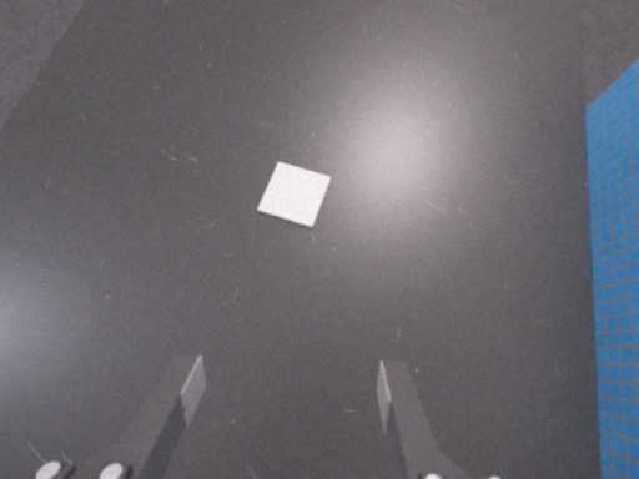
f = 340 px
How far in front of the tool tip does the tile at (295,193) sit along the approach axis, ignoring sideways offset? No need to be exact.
11 inches.
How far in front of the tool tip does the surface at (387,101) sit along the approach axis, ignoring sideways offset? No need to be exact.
15 inches.
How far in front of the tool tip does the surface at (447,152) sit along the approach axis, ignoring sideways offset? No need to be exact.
13 inches.
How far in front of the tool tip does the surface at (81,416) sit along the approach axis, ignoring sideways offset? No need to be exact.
5 inches.
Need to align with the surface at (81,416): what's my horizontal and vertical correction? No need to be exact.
9 inches left; 7 inches down.
